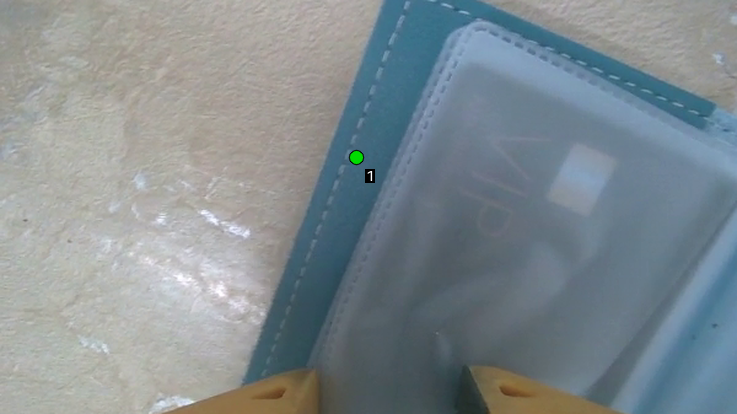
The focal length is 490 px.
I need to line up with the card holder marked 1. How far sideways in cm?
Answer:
0.7 cm to the left
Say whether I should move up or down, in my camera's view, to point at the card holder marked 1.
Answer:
up
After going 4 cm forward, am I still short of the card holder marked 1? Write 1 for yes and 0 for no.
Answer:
0
